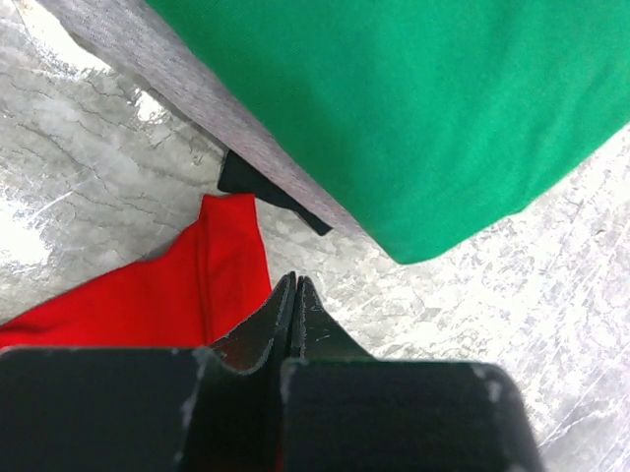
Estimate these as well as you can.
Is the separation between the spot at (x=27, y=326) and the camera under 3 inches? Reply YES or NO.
NO
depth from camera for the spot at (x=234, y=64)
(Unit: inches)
4.4
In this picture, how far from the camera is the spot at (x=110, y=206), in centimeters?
18.0
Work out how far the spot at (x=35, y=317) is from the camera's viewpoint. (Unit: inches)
7.0
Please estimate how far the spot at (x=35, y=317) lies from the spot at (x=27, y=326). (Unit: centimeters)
0.6
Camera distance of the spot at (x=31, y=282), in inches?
6.9
